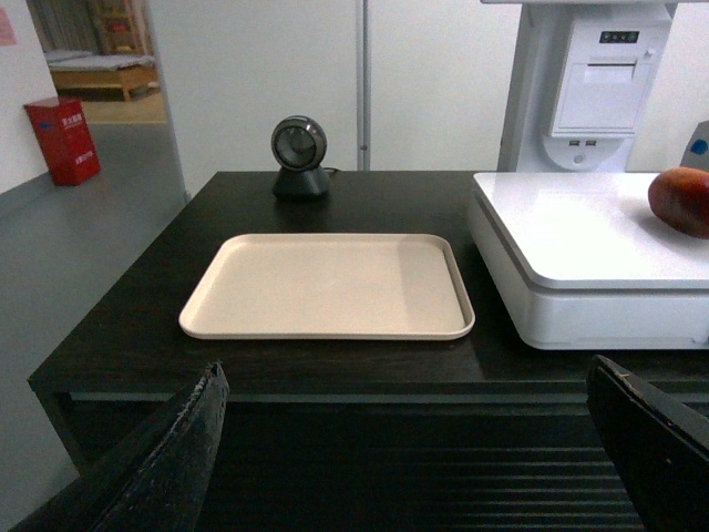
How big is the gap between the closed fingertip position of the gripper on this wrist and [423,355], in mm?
325

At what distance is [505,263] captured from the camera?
0.444m

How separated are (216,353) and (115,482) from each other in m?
0.375

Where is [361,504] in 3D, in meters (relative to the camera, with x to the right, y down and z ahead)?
(0.000, 0.231, 0.448)

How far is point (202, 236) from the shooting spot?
643mm

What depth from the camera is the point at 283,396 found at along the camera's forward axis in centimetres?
39.4

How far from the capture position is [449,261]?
1.816ft

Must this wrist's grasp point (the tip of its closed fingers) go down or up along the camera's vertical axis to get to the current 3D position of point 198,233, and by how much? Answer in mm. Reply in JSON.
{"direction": "up", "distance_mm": 86}

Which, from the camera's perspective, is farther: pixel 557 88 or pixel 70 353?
pixel 557 88

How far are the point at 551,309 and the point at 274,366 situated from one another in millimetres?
250

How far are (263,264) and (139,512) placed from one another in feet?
1.669

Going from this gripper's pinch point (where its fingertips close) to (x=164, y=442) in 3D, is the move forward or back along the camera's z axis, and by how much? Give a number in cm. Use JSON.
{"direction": "back", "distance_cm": 2.6}

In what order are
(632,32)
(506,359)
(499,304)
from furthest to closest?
(632,32) > (499,304) > (506,359)

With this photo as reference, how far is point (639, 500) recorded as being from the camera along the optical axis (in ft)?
0.277

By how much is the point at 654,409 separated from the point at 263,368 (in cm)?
36.2

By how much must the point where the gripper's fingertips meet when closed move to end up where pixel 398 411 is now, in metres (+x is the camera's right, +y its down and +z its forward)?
(0.024, 0.098, 0.296)

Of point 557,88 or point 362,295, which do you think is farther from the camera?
point 557,88

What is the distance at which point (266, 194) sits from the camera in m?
0.778

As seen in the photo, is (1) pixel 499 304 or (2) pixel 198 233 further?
(2) pixel 198 233

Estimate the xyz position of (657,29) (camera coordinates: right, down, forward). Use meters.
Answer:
(0.371, -0.311, 0.551)

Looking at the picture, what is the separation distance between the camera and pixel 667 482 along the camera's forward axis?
0.077 metres

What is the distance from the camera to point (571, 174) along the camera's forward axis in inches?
23.50

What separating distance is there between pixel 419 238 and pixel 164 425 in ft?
1.794

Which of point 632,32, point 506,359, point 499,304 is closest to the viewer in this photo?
point 506,359

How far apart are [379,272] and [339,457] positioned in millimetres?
220

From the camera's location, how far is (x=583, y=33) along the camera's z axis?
0.552 m

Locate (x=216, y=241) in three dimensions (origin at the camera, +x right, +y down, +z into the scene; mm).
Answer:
(-205, -51, 629)
